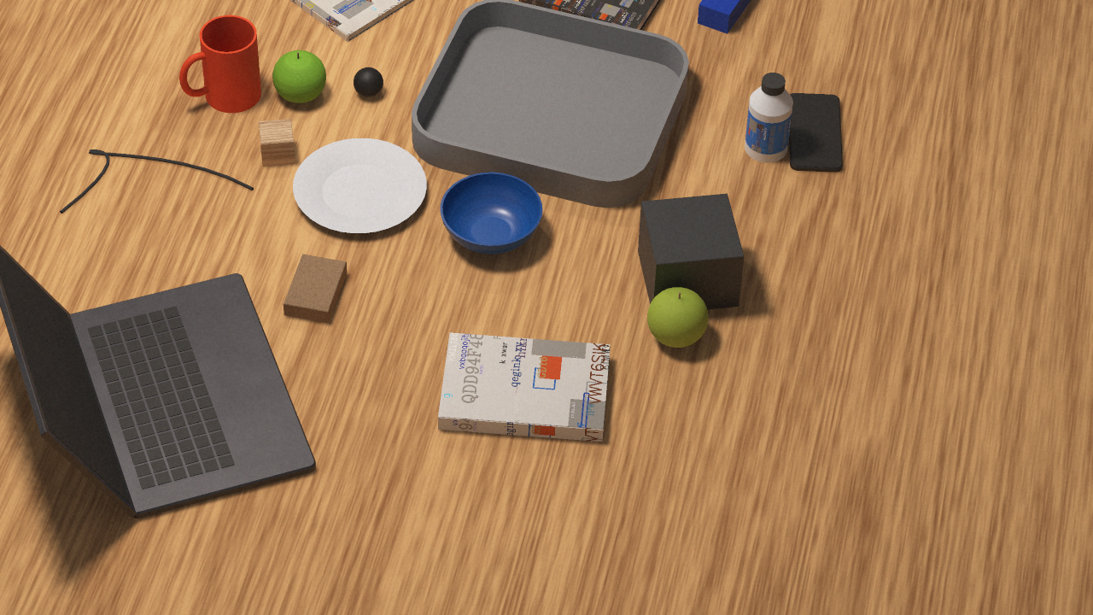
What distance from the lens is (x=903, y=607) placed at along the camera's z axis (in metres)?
3.08

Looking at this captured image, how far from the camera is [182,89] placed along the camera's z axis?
3621mm

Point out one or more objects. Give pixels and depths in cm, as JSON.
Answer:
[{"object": "phone", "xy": [815, 133], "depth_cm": 357.8}, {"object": "laptop", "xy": [156, 391], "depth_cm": 325.2}]

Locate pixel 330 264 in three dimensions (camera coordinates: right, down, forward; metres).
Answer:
(-0.269, -0.054, 3.384)

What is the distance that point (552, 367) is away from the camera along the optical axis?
3.28 metres

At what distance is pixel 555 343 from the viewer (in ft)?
10.84

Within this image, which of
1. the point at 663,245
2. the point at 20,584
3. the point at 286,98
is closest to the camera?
the point at 20,584

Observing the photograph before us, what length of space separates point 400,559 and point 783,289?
628 millimetres

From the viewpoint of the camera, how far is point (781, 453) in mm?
3226

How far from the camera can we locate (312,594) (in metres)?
3.08

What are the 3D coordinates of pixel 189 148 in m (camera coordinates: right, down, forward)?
(-0.465, -0.207, 3.547)

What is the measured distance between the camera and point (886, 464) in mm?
3219

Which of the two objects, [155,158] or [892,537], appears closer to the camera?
[892,537]

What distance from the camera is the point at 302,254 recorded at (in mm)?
3396

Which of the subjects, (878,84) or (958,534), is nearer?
(958,534)

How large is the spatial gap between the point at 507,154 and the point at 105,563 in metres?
0.80

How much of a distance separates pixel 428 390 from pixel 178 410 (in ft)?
0.98

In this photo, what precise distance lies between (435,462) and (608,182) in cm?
47.1
